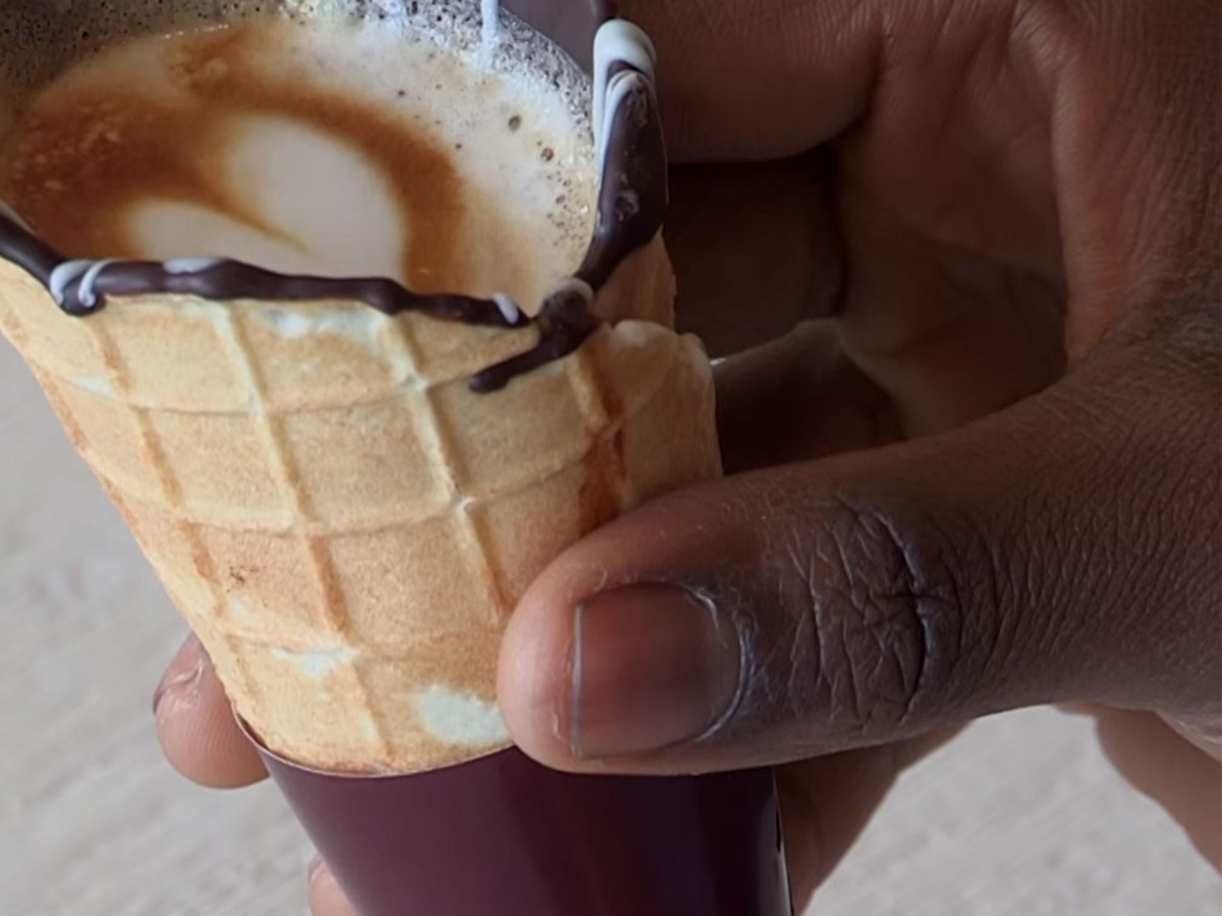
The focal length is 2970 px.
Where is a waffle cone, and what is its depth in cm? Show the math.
Position in the image: (363, 488)
Edge pixels: (79, 452), (707, 476)
Span in pixels = √((707 - 79)² + (476 - 452)²) = 628 px
Physical span ≈ 5.1 cm
Distance = focal length × physical span / span in pixels = 2970 × 5.1 / 628 = 24.1 cm
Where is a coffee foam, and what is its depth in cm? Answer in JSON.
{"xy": [315, 60], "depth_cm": 26.7}
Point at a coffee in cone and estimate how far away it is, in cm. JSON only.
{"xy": [326, 272], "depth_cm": 24.8}
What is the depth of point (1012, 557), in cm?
26.4
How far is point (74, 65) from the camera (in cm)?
26.7
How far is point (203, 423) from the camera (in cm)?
23.5
